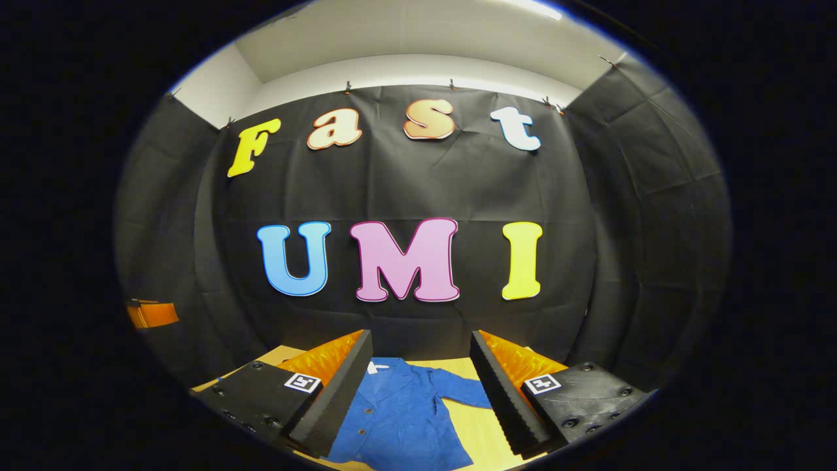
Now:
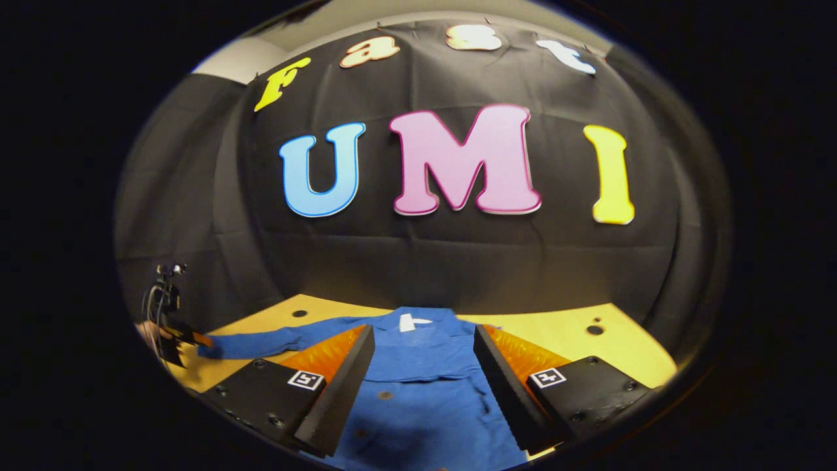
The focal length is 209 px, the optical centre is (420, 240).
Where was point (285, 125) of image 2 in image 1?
[260, 205]
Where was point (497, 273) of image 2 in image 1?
[431, 336]
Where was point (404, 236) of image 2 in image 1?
[364, 313]
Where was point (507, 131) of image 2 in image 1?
[438, 243]
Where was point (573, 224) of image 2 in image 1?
[486, 303]
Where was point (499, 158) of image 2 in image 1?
[431, 265]
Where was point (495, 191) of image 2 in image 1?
[427, 288]
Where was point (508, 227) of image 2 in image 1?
[436, 308]
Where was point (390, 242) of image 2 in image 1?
[353, 317]
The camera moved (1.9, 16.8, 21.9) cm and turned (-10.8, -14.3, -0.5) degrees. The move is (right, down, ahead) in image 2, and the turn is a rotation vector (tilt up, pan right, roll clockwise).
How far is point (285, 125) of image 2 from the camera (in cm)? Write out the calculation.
In image 1: (260, 205)
Lens distortion: too large to triangulate
Depth: about 51.0 cm
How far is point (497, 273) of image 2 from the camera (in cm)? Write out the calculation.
In image 1: (431, 336)
Lens distortion: too large to triangulate
Depth: about 49.7 cm
